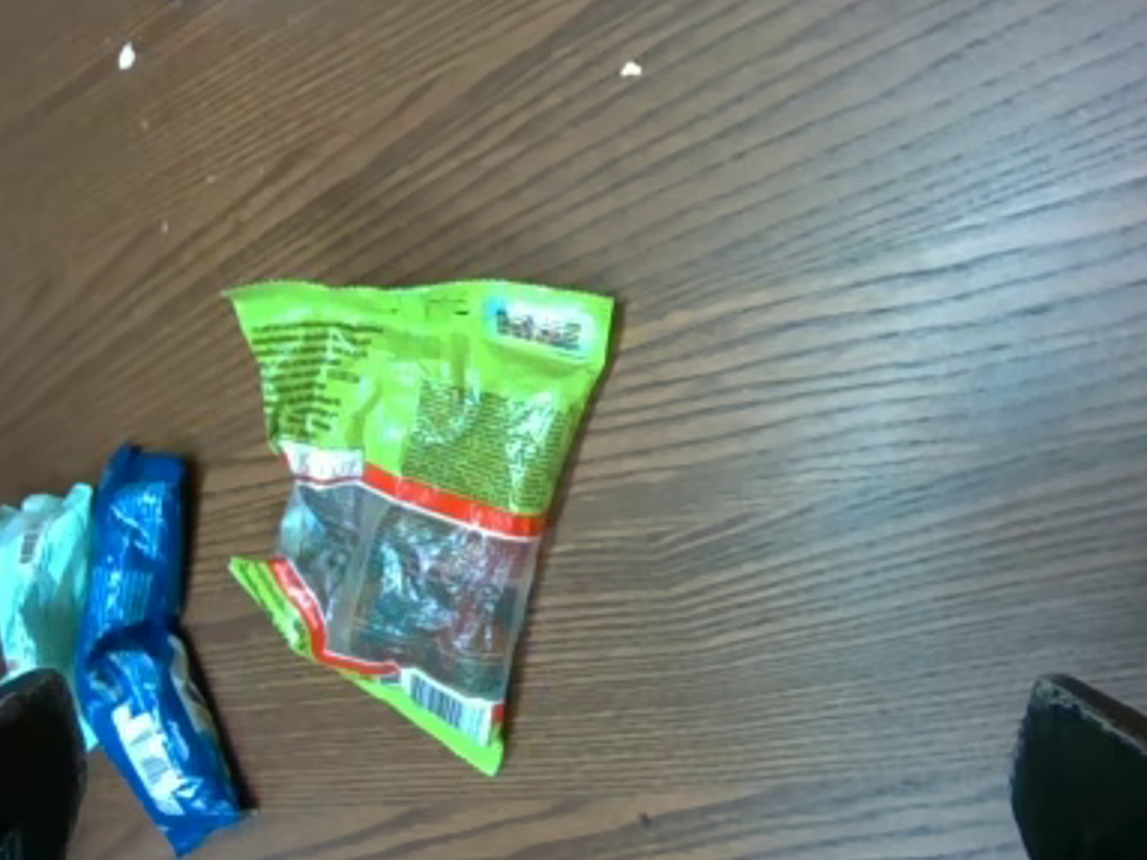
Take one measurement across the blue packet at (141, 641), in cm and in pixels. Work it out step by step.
True span ≈ 18.7 cm
Edge pixels: (111, 465), (179, 855)
Apparent span = √((179 - 111)² + (855 - 465)²) = 396 px
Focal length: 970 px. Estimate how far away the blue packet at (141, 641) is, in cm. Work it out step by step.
Distance from the camera = focal length · true span / apparent span = 970 · 18.7 / 396 = 45.8 cm
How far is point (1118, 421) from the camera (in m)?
0.275
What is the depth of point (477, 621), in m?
0.355
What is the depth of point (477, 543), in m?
0.349
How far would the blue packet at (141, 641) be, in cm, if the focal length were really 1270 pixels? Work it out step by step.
Distance from the camera = focal length · true span / apparent span = 1270 · 18.7 / 396 = 60.0 cm
